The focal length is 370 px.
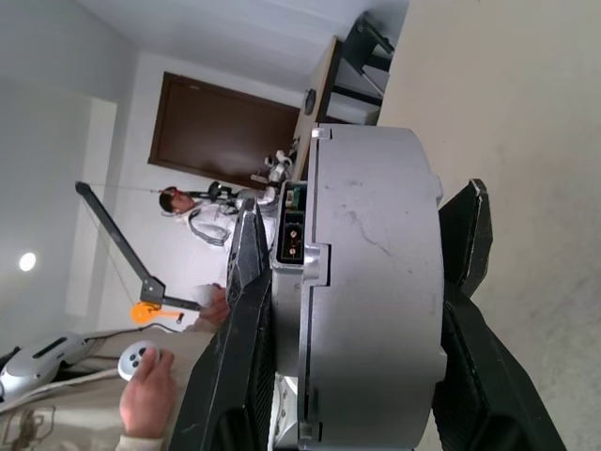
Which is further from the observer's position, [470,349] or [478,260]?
[478,260]

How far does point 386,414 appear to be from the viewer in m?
0.07

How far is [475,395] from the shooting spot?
0.06 meters

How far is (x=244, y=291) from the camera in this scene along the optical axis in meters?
0.08

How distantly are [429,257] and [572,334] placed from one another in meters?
0.18

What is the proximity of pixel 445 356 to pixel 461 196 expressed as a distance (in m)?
0.04

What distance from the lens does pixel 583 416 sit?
0.18 meters

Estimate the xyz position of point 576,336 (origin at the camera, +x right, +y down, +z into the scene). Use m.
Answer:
(0.144, 0.058, 0.188)

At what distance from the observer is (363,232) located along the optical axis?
7.3 cm

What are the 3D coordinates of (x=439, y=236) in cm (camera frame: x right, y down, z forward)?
(2.8, 0.2, 7.2)

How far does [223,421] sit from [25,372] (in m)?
0.83

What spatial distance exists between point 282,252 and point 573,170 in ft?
0.69

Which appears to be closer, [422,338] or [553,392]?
[422,338]

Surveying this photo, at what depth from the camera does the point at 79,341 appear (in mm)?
797

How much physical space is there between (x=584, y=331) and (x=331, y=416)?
18.0 centimetres

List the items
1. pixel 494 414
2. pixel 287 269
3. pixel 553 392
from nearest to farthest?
1. pixel 494 414
2. pixel 287 269
3. pixel 553 392

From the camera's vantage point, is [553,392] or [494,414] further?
[553,392]

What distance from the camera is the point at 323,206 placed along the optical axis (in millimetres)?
76

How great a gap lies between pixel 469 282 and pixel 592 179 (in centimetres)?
16.3

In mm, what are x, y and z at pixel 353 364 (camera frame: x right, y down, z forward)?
(11, 26, 68)

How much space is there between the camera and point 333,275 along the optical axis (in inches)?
2.76

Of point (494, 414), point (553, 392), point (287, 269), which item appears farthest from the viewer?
point (553, 392)

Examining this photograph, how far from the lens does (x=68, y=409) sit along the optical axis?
622 mm
